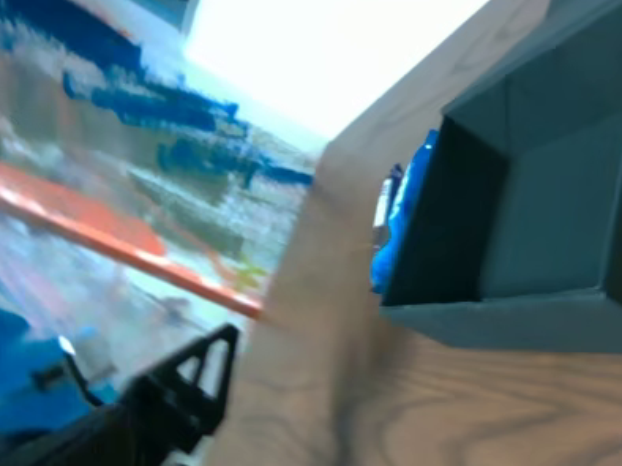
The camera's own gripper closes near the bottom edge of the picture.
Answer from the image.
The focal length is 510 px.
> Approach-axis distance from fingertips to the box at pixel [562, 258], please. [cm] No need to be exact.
about 24 centimetres
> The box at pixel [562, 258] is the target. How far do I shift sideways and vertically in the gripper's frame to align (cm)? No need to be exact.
right by 13 centimetres; down by 7 centimetres
